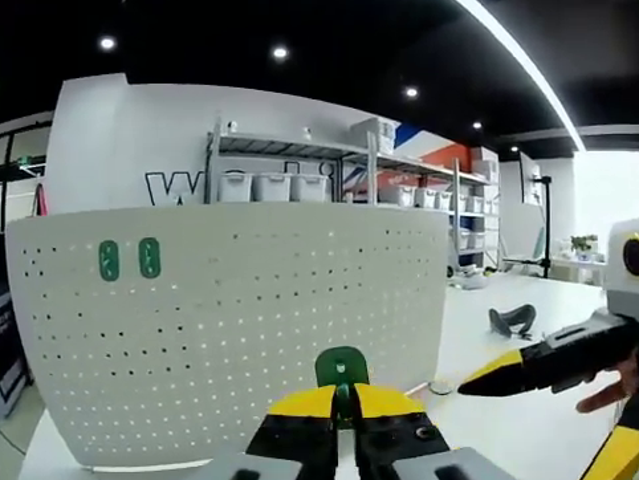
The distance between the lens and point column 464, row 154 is four hundred forty-eight centimetres.
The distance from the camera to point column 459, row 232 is three hundred forty-seven centimetres.
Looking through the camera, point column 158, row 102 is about two hundred nineteen centimetres away.
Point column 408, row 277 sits forty-six centimetres from the camera.
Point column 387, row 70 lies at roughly two hundred seventy-nine centimetres from the camera.
